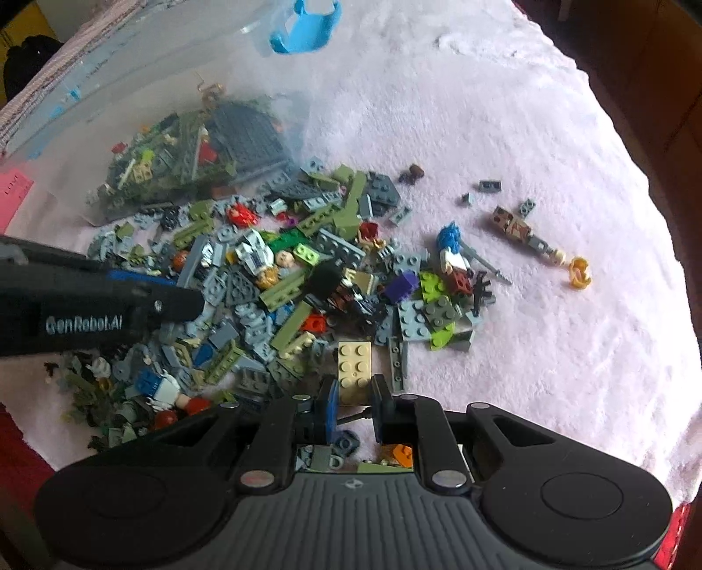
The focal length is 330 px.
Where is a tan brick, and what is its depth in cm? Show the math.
Location: (353, 366)
Opposite edges: (354, 341), (356, 405)
Size in pixels = sqrt((356 - 354)^2 + (405 - 341)^2) = 64 px
Physical size ≈ 2.9 cm
Depth = focal length * physical size / size in pixels = 330 * 2.9 / 64 = 15.0 cm
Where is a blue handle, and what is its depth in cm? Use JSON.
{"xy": [304, 26], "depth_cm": 15.0}
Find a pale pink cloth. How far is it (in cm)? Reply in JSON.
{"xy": [548, 350], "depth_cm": 17.1}
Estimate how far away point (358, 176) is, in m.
0.230
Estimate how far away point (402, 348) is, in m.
0.180
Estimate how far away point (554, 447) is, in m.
0.060
